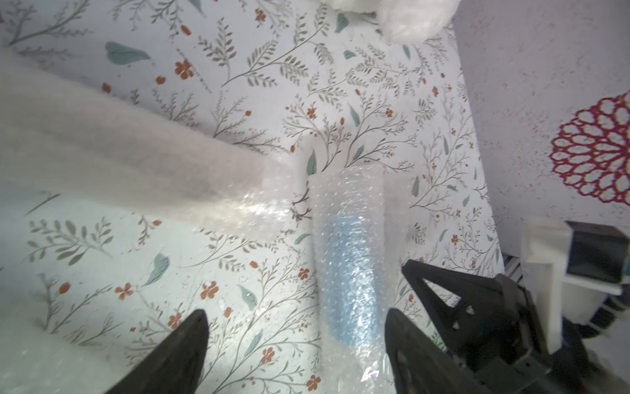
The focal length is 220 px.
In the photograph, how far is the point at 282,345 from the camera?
0.790 feet

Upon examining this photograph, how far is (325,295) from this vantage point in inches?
9.64

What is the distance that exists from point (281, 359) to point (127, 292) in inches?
6.47

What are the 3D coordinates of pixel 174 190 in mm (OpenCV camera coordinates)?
(-86, -3, 151)

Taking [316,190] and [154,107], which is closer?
[154,107]

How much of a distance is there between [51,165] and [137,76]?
0.327ft

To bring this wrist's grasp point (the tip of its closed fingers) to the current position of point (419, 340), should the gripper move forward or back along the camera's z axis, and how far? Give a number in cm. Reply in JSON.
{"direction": "back", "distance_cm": 2.3}

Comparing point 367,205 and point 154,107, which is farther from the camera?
point 367,205

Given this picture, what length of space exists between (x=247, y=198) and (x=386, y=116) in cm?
24.8

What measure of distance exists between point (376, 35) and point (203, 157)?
300mm

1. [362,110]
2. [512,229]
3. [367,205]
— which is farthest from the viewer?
[512,229]

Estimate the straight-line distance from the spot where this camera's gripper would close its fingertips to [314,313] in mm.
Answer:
182

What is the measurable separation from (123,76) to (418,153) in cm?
37.2

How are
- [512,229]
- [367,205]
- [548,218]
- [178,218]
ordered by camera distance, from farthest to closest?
[512,229] → [548,218] → [367,205] → [178,218]

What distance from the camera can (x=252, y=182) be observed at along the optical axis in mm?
166

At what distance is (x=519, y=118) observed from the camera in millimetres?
441

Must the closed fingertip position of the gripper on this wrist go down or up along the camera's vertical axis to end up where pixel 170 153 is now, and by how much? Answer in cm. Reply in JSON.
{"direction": "up", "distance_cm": 7.7}

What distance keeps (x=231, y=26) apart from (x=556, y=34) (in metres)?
0.537

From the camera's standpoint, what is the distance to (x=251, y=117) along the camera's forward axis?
231mm

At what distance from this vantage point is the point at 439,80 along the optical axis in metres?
0.372

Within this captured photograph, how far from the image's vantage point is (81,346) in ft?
0.554

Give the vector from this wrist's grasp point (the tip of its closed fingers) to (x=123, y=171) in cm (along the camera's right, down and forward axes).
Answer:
(-11.1, -6.5, 4.4)

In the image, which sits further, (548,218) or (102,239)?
(548,218)

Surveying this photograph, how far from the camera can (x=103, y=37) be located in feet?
0.586

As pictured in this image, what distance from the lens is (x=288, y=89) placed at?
24.9cm

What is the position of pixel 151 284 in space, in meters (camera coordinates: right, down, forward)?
(-0.127, 0.072, 0.189)

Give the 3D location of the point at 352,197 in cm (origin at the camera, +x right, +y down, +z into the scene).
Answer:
(5.7, 0.2, 23.8)
